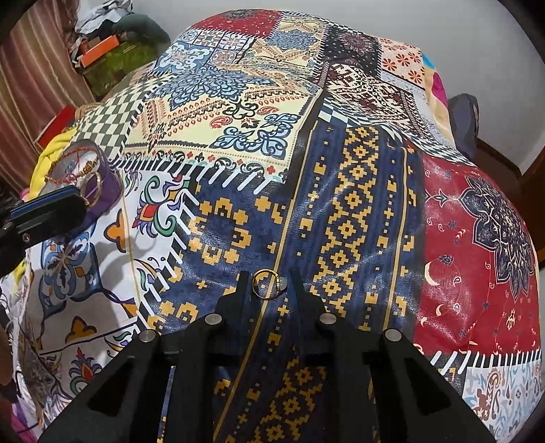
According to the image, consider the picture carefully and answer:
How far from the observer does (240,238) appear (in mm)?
131

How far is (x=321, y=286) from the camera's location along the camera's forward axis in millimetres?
117

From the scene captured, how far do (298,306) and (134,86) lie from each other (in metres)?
0.324

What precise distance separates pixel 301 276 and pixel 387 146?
0.105 m

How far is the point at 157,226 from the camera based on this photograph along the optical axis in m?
0.137

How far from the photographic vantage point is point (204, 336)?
2.63 inches

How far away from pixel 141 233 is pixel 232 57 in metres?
0.473

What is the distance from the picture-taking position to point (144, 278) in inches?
4.75

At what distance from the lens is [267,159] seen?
0.130 meters

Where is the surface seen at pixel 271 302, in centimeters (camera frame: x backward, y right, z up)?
(-12.0, 0.0, -4.7)

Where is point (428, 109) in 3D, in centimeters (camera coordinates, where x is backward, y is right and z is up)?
(-35.2, 36.7, 26.4)

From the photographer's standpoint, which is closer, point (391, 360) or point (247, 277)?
point (391, 360)

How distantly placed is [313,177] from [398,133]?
116 mm

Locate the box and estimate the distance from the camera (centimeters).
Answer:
(106, 194), 13.6 centimeters

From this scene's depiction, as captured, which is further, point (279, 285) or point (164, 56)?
point (164, 56)

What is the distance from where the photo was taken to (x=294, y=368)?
0.304ft

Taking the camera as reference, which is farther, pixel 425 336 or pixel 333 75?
pixel 333 75

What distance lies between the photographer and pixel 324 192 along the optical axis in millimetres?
127

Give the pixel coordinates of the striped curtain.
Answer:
(33, 90)
